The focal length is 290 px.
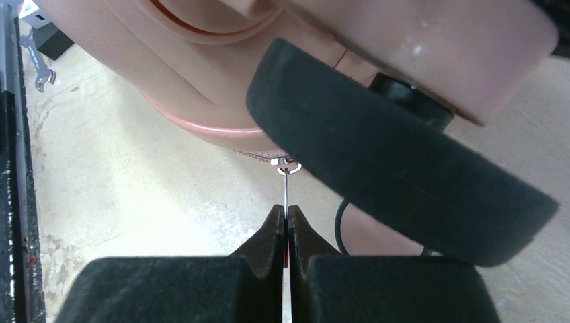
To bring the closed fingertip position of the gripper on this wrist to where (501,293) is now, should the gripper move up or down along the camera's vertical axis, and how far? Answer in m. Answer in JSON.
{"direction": "down", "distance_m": 0.050}

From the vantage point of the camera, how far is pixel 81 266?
29.7cm

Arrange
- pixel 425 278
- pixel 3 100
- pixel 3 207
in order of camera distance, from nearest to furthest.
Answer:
1. pixel 425 278
2. pixel 3 207
3. pixel 3 100

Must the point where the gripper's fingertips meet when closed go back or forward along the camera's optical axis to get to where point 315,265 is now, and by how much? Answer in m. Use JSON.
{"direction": "back", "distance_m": 0.114}

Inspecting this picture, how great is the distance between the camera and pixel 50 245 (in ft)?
1.057

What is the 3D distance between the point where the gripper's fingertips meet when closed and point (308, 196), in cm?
8.8

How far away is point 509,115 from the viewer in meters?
0.204

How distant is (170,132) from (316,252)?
0.899 ft

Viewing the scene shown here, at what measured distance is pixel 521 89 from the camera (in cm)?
20.6

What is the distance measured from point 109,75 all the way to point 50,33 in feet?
0.490

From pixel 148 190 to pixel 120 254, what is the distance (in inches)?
2.61

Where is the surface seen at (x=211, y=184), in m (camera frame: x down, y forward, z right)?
(0.017, 0.274, -0.074)

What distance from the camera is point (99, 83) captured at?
0.394 metres

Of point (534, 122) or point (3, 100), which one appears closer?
point (534, 122)

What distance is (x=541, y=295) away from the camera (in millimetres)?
166

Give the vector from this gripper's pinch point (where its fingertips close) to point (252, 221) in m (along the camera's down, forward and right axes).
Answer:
(0.020, 0.099, -0.030)

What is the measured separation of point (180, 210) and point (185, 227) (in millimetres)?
19

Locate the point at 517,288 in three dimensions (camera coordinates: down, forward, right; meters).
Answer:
(0.073, 0.171, 0.135)

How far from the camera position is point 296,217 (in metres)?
0.121

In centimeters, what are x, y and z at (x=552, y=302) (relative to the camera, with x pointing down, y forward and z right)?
(7.8, 16.4, 14.9)

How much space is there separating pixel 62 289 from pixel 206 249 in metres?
0.175

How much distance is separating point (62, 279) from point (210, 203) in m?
0.187

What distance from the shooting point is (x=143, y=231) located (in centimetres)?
28.4

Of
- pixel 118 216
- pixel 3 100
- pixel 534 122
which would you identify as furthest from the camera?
pixel 3 100

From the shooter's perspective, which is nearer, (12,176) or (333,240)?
(333,240)

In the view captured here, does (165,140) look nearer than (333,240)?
No

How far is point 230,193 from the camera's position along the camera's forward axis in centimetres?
26.3
